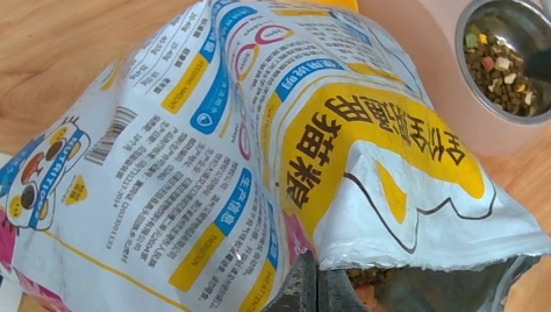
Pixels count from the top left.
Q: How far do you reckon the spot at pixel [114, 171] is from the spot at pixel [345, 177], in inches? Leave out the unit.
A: 5.3
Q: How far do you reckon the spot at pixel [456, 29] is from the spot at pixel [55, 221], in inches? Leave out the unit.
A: 14.5
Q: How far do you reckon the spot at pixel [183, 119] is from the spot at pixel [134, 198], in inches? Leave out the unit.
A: 1.7
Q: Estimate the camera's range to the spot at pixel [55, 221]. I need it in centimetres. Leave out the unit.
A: 25.9
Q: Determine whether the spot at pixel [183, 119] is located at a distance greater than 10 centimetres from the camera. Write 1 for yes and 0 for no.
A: 1
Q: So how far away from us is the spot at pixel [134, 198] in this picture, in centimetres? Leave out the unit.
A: 24.1
